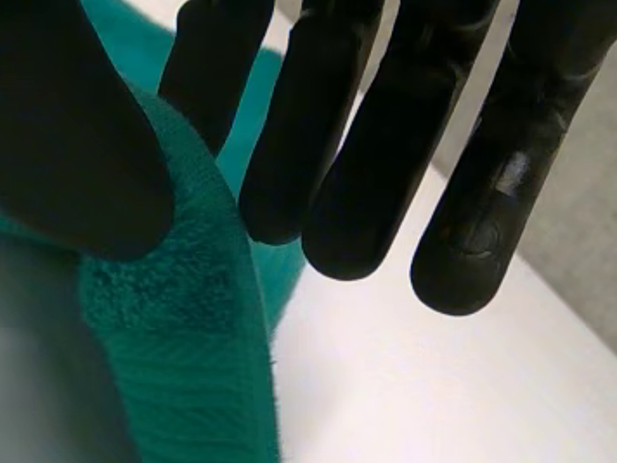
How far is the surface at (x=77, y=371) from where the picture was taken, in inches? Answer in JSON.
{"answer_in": 8.4}
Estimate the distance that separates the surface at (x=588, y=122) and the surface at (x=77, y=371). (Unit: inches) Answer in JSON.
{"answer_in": 21.9}
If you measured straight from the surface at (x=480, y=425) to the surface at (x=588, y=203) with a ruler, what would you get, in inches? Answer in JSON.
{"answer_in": 13.7}
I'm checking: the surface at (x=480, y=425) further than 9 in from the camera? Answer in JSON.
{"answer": true}
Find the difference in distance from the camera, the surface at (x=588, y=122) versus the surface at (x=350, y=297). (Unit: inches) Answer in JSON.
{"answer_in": 10.8}
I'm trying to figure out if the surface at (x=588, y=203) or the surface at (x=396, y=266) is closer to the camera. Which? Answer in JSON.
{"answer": "surface at (x=396, y=266)"}
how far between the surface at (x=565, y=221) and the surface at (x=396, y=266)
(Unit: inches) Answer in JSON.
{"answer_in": 11.3}
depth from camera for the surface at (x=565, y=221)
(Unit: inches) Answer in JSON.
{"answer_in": 26.0}
